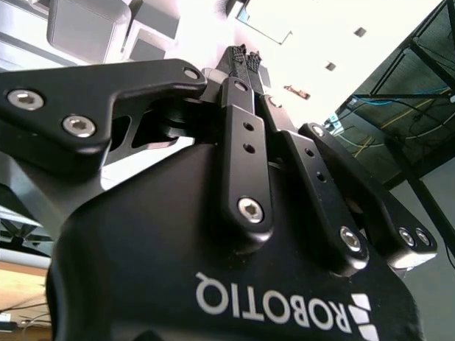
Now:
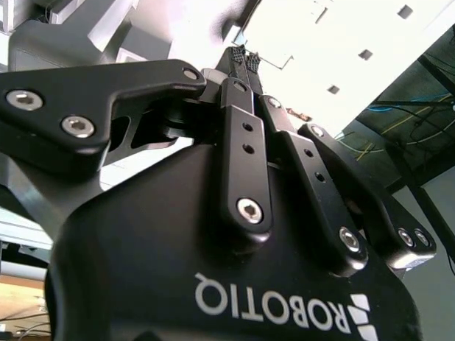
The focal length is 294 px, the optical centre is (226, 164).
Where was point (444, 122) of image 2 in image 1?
[443, 116]
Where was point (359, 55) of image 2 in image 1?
[354, 33]
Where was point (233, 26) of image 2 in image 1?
[237, 2]
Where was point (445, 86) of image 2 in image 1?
[444, 80]
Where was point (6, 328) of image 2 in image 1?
[12, 318]
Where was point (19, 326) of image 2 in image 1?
[24, 316]
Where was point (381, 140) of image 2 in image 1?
[381, 134]
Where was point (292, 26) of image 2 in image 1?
[291, 3]
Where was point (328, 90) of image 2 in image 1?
[326, 67]
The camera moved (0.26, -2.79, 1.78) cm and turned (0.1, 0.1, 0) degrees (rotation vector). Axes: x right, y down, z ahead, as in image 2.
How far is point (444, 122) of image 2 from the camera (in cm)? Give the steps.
Same point in image 1: (443, 116)
Lens distortion: small
Without the rotation = (443, 116) rotated by (-0.1, -0.1, 0) degrees = (442, 117)
Parallax in y = 117 - 122 = -5 px, too small to triangulate
Depth: about 139.5 cm
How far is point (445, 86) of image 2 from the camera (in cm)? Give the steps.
Same point in image 1: (444, 80)
Lens distortion: too large to triangulate
Depth: about 104.2 cm
